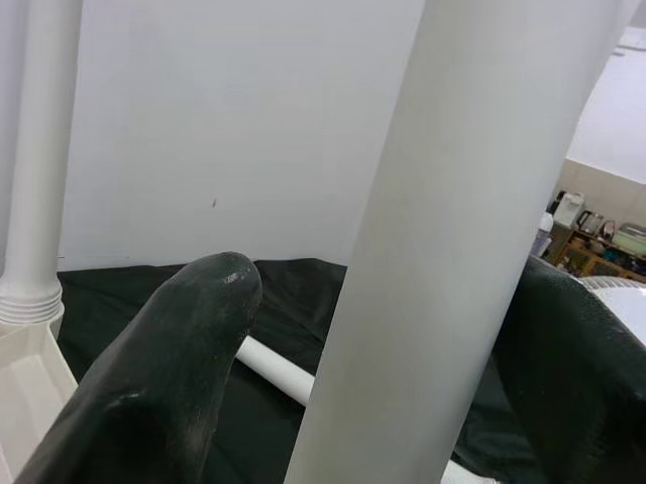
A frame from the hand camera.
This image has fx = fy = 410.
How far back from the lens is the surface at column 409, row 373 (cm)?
Approx. 7.3 centimetres
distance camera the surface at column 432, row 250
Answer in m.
Approx. 0.070 metres
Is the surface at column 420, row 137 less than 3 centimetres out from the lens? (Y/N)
N
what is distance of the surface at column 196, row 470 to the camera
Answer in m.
Approx. 0.072 metres
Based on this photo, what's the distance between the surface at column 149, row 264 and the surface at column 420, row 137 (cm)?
Approx. 59.3 centimetres
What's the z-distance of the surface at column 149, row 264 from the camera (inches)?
Approx. 23.4 inches
